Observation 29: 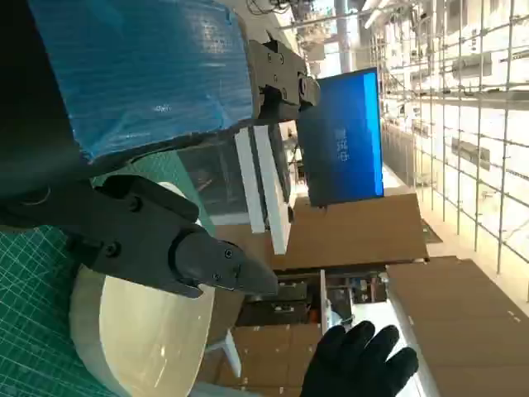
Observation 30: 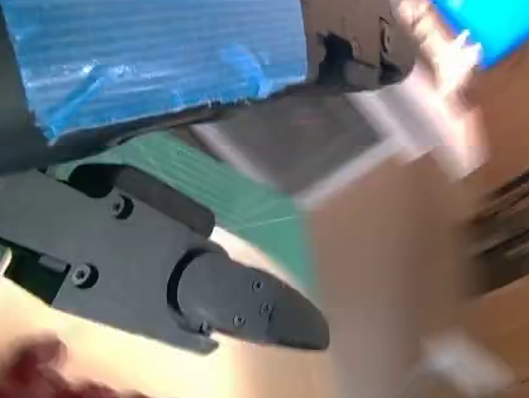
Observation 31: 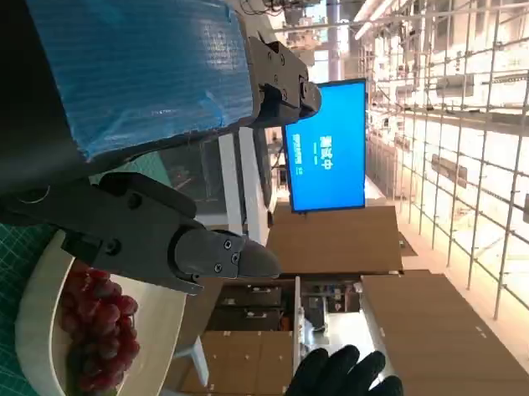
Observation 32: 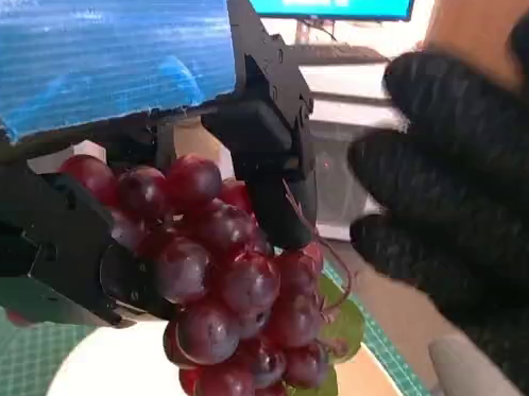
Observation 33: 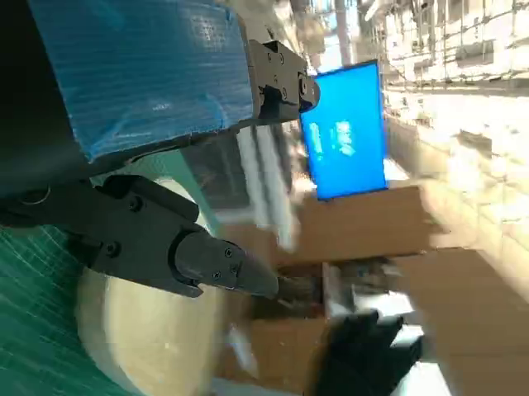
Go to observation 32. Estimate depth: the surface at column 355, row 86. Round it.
110cm
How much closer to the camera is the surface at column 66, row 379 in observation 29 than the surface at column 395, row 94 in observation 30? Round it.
83cm
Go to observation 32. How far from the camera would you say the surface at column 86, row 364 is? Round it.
28cm
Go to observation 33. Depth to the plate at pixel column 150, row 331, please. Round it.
39cm
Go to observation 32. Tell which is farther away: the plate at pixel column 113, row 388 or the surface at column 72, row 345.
The surface at column 72, row 345
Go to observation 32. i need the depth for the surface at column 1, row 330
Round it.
37cm
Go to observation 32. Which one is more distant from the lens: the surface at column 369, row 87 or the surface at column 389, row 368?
The surface at column 369, row 87
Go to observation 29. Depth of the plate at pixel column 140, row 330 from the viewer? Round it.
39cm
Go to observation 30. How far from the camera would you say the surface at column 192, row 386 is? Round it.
34cm
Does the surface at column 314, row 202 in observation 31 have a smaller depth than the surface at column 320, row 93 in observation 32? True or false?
False
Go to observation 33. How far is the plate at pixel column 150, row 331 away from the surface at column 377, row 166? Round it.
127cm
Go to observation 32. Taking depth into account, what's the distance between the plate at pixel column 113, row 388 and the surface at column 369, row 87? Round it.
98cm
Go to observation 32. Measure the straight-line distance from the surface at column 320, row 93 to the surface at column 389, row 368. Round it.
86cm
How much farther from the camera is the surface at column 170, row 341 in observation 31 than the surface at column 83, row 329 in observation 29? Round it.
15cm
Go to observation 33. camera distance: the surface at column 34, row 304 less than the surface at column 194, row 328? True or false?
True
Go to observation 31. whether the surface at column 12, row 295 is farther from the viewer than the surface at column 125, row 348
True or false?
False
